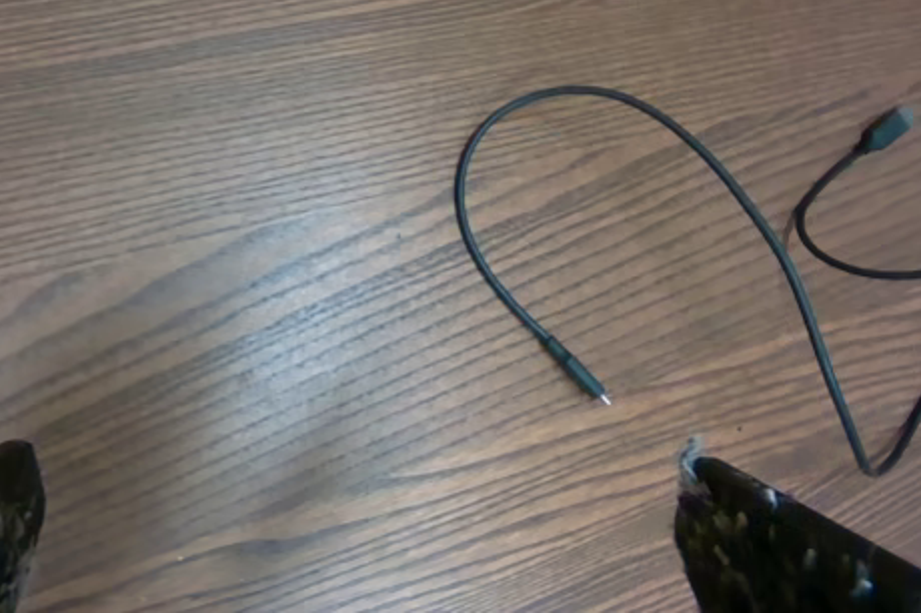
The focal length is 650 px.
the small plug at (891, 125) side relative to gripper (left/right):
Right.
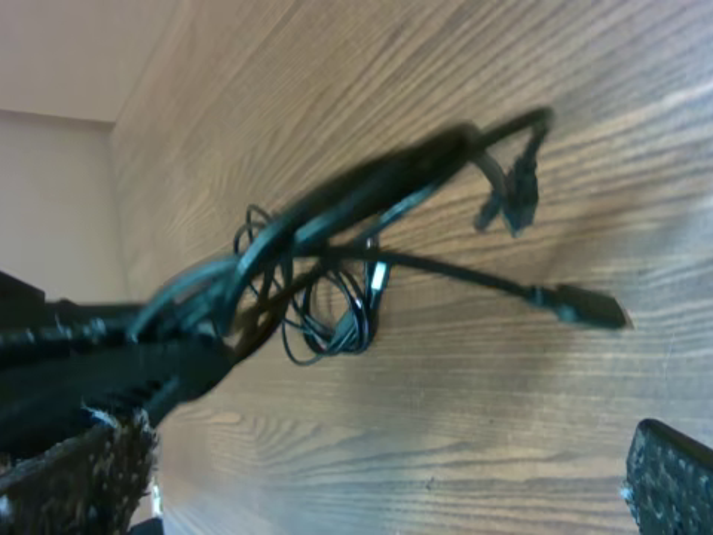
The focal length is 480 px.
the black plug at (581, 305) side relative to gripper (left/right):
Right.
